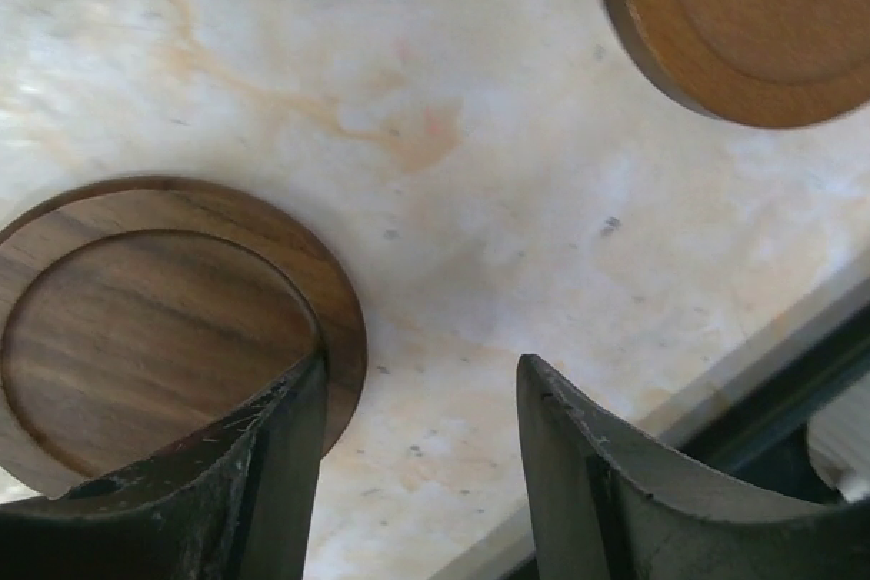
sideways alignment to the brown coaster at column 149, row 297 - 0.060 meters left.
